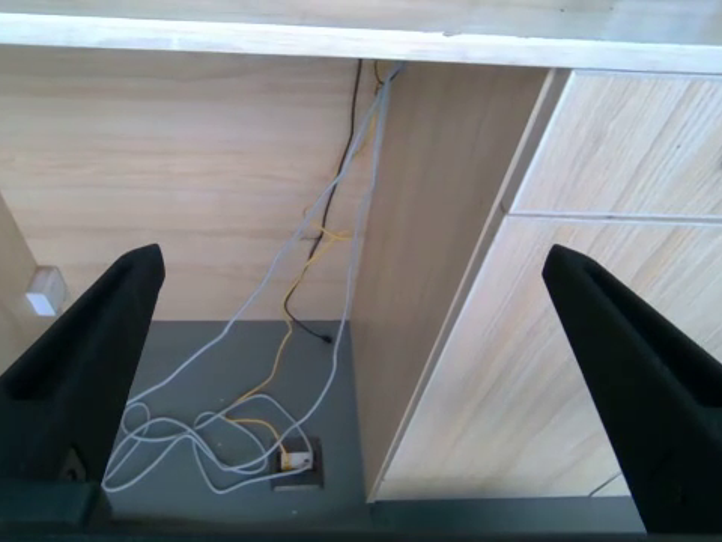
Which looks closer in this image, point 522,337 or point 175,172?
point 522,337

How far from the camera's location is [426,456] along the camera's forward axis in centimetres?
84.7

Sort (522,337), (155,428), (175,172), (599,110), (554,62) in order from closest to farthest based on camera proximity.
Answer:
(554,62)
(599,110)
(522,337)
(175,172)
(155,428)

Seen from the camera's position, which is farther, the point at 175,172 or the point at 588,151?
the point at 175,172

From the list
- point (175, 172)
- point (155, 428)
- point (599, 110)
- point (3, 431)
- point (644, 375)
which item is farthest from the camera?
point (155, 428)

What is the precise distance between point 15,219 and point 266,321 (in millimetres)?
639

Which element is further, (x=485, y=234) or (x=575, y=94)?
(x=485, y=234)

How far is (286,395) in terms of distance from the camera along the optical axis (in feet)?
4.07

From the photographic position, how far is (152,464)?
110.9 cm

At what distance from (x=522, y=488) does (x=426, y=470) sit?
23.2 centimetres

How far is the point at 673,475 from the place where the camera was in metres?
0.09

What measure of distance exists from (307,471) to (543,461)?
51.2cm

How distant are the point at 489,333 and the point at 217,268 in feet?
2.70

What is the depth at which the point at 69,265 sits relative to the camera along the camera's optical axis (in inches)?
46.02

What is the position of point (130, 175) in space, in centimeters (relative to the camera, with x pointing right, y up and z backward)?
(-46.8, 19.3, -99.9)

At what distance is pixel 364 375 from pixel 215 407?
1.236ft

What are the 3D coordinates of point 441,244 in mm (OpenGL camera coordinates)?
(95, 30, -613)

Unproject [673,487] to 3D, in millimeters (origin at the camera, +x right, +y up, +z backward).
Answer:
(52, -37, -90)

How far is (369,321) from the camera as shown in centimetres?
109.8

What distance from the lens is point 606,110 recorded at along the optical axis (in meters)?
0.35

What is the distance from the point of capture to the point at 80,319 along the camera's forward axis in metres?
0.10

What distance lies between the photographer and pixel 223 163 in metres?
1.00

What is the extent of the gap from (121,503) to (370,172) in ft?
2.92
